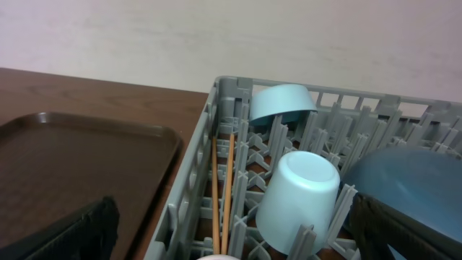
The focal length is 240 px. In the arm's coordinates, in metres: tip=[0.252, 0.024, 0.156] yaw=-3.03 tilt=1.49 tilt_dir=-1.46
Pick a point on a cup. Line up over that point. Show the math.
Cup: at (297, 203)
Going straight down, the gripper lands: below the picture
Error right in the picture ~ 0.066 m
Error up in the picture ~ 0.082 m
Picture right, in the arm's axes = (cos(yaw), sin(yaw)) = (cos(-3.03), sin(-3.03)) = (-0.994, -0.111)
Picture up, in the arm's axes = (-sin(yaw), cos(yaw)) = (0.111, -0.994)
Move = error right * picture right + error up * picture up = 0.066 * (-0.994, -0.111) + 0.082 * (0.111, -0.994) = (-0.057, -0.089) m
Target = tip + move = (0.252, 0.024) + (-0.057, -0.089) = (0.195, -0.065) m
Distance to move = sqrt((-0.057)**2 + (-0.089)**2) = 0.106 m
Already lined up (within 0.02 m)? 0.106 >= 0.02, so no
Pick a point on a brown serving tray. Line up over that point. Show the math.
Brown serving tray: at (77, 158)
Going straight down, the gripper lands: below the picture
Error right in the picture ~ -0.225 m
Error up in the picture ~ 0.222 m
Picture right, in the arm's axes = (cos(yaw), sin(yaw)) = (cos(-3.03), sin(-3.03)) = (-0.994, -0.111)
Picture up, in the arm's axes = (-sin(yaw), cos(yaw)) = (0.111, -0.994)
Move = error right * picture right + error up * picture up = -0.225 * (-0.994, -0.111) + 0.222 * (0.111, -0.994) = (0.248, -0.196) m
Target = tip + move = (0.252, 0.024) + (0.248, -0.196) = (0.500, -0.172) m
Distance to move = sqrt(0.248**2 + (-0.196)**2) = 0.316 m
Already lined up (within 0.02 m)? 0.316 >= 0.02, so no
